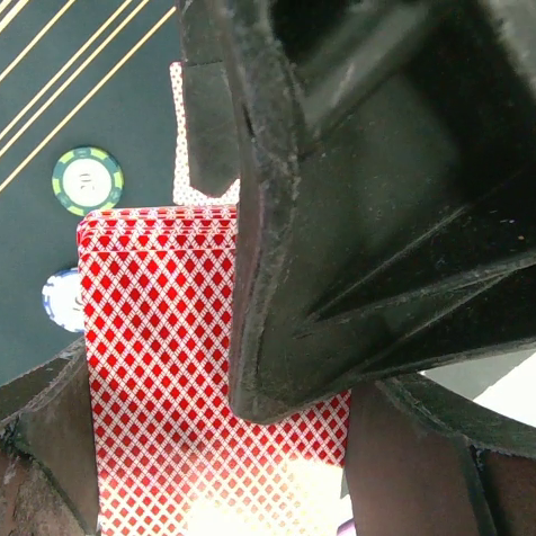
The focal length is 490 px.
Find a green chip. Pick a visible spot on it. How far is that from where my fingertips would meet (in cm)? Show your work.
Where the fingertips would meet: at (228, 332), depth ≈ 14.9 cm
Green chip: at (86, 175), depth ≈ 28.3 cm
Ahead = object depth - fingertip depth = 28.3 - 14.9 = 13.4 cm
Right of the fingertips ≈ -8.4 cm
Down from the fingertips ≈ -7.5 cm
Total distance = √(ahead² + right² + down²) = √(13.4² + (-8.4)² + (-7.5)²) = 17.5 cm
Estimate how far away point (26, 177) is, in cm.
28.8
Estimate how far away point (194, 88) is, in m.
0.150
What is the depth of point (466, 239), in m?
0.073
